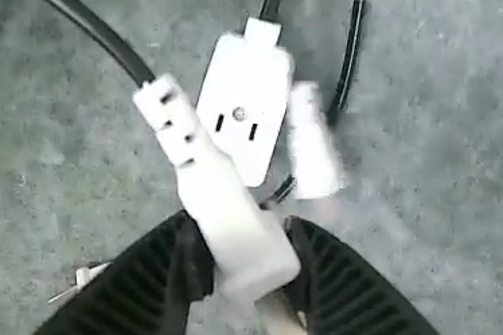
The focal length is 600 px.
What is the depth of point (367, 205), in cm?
24.1
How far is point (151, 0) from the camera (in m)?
0.214
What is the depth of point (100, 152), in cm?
22.7
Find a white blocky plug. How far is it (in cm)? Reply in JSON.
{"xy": [210, 189], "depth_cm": 11.9}
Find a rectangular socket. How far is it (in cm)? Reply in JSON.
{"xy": [246, 102], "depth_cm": 20.6}
